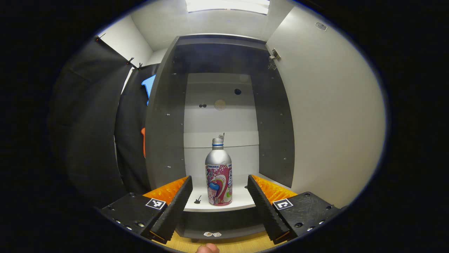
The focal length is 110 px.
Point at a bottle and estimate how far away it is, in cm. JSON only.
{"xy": [218, 175], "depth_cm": 21.8}
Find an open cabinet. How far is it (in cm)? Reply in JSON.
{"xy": [165, 116], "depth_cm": 27.0}
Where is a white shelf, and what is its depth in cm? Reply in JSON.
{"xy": [242, 201], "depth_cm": 23.3}
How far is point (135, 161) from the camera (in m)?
0.547
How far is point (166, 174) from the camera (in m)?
0.246
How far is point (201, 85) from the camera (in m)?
0.520
